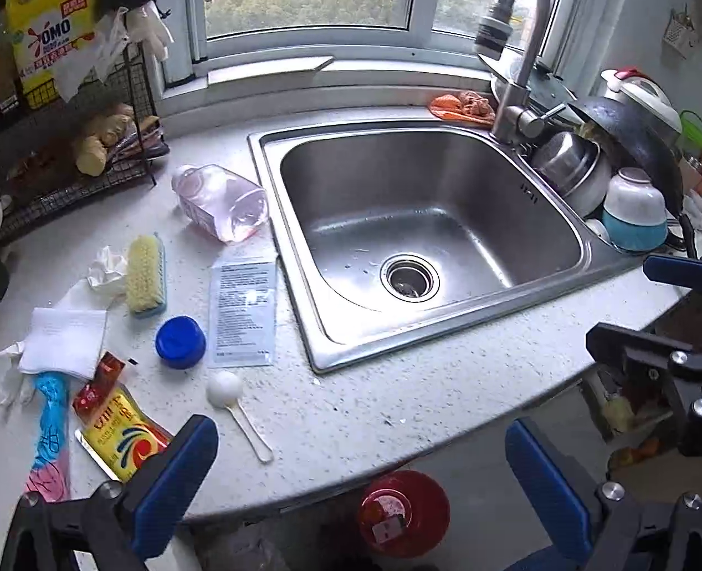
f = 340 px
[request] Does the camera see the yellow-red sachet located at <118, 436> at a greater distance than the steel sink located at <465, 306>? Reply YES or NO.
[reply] NO.
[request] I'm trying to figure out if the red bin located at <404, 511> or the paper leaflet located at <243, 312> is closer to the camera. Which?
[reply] The paper leaflet.
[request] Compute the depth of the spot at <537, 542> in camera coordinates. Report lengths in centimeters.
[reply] 72.3 centimeters.
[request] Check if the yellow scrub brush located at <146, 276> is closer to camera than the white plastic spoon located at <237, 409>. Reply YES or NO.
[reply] NO.
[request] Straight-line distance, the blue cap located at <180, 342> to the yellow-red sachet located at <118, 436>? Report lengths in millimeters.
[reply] 98 millimeters.
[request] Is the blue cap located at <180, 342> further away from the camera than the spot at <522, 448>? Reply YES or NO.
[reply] YES.
